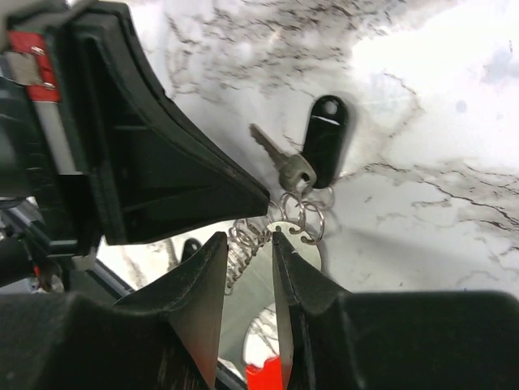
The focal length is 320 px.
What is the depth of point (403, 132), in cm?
14.3
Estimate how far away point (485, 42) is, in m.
0.119
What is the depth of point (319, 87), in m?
0.160
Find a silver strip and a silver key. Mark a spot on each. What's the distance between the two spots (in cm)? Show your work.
Silver strip: pixel (47, 111), depth ≈ 10.2 cm
Silver key: pixel (294, 170), depth ≈ 17.7 cm
Difference across the image ≈ 8.9 cm
Depth difference = 17.7 - 10.2 = 7.5 cm
Straight-line distance = sqrt(difference across the image^2 + depth difference^2) = sqrt(8.9^2 + 7.5^2) = 11.6 cm
